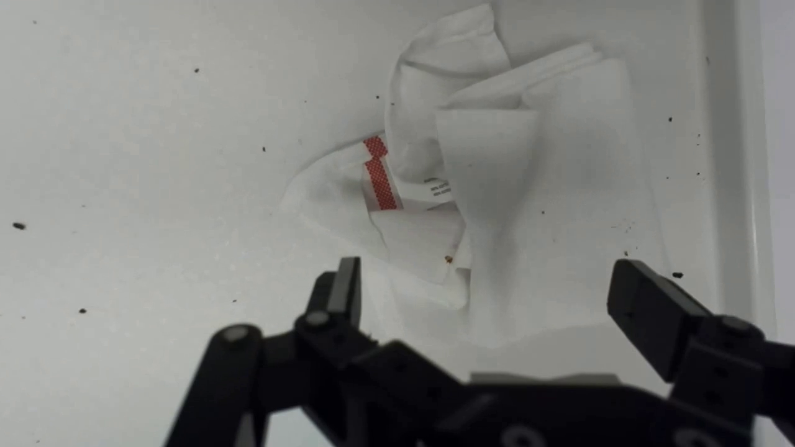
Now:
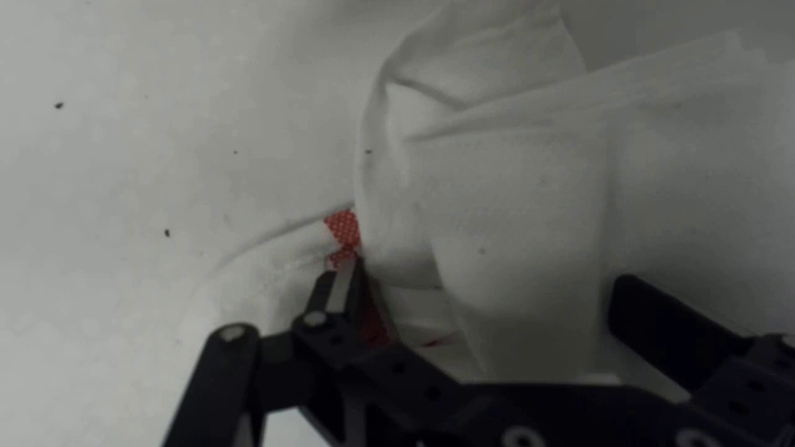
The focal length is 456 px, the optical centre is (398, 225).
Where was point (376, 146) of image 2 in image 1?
[396, 100]
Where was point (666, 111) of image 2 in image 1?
[549, 82]
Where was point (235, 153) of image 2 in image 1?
[306, 101]
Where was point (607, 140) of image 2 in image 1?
[518, 98]
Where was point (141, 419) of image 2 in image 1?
[250, 260]
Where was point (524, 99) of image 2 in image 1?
[474, 73]
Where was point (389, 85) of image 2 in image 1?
[402, 66]
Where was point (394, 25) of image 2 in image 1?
[401, 27]
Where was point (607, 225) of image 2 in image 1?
[516, 145]
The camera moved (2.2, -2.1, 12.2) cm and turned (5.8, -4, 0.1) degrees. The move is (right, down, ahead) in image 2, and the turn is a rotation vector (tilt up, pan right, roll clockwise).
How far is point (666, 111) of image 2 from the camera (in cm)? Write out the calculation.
In image 1: (549, 82)
Lens distortion: small
Without the rotation = (549, 82) rotated by (-5.8, 4, -0.1) degrees = (580, 128)
Disparity in x = 580 - 666 = -86 px
Pixels from centre = 580 - 398 = 182 px
Depth = (focal length × move right - pixels from centre × move ahead) / disparity = (456 × 2.2 - 182 × 12.2) / (-86) = (1003.2 - 2220.4) / (-86) = -1217.2 / (-86) = 14.2 cm
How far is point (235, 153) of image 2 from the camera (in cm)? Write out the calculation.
In image 1: (306, 101)
Lens distortion: small
Without the rotation = (306, 101) rotated by (-5.8, 4, -0.1) degrees = (340, 151)
Disparity in x = 340 - 235 = 105 px
Pixels from centre = 340 - 398 = -58 px
Depth = (focal length × move right - pixels from centre × move ahead) / disparity = (456 × 2.2 - (-58) × 12.2) / 105 = (1003.2 - (-707.6)) / 105 = 1710.8 / 105 = 16.3 cm
